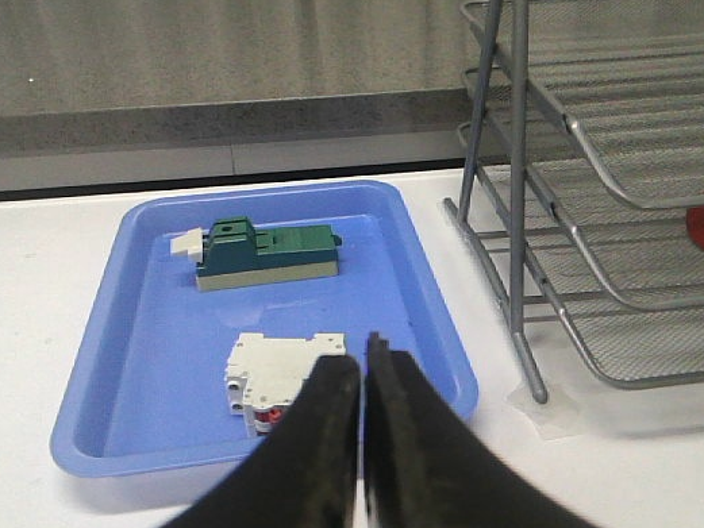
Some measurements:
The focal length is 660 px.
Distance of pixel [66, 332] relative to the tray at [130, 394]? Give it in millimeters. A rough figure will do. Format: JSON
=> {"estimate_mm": 103}
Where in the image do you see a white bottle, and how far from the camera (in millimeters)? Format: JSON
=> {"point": null, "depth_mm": null}
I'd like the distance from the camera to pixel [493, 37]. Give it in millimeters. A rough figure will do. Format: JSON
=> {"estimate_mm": 490}
